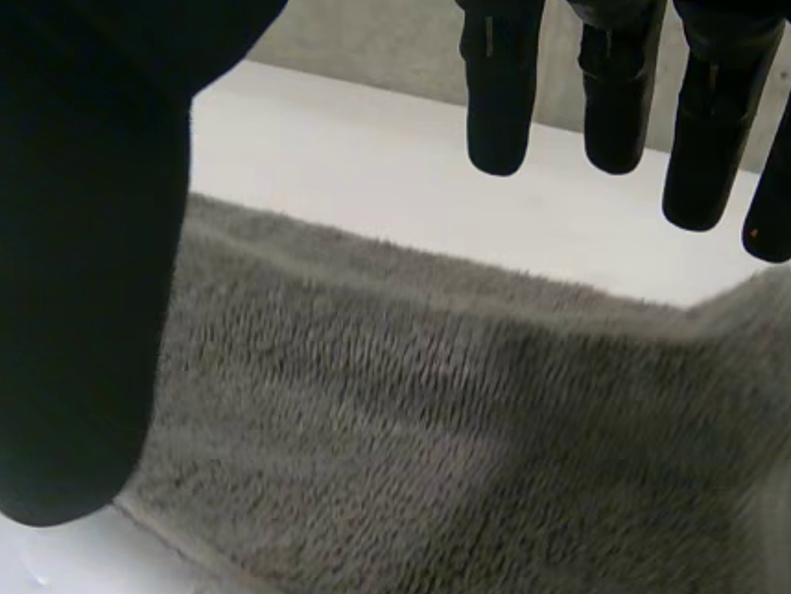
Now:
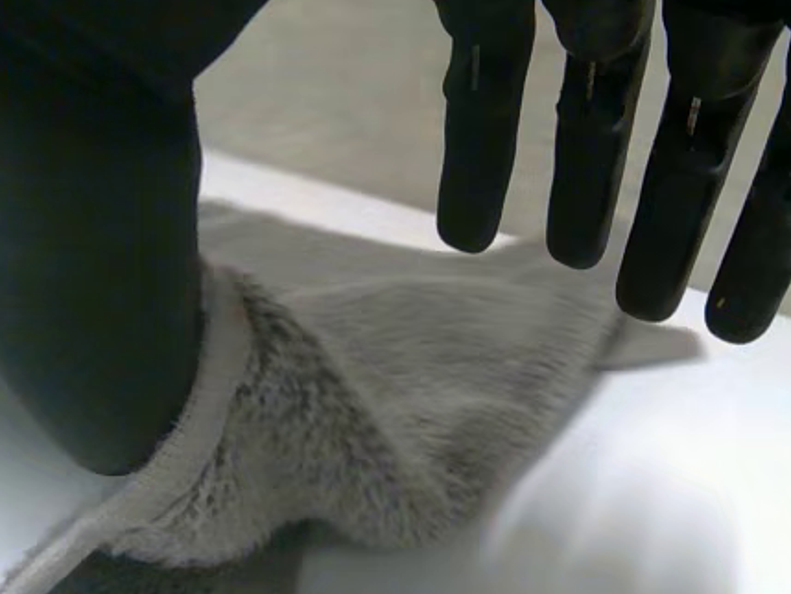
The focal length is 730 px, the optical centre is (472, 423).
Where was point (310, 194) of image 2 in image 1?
[440, 118]
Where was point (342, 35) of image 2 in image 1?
out of view
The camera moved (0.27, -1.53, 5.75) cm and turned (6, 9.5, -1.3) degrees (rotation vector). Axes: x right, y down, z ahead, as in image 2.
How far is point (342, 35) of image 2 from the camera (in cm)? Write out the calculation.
Match in image 1: out of view, so can't triangulate
Depth ~ 63.4 cm
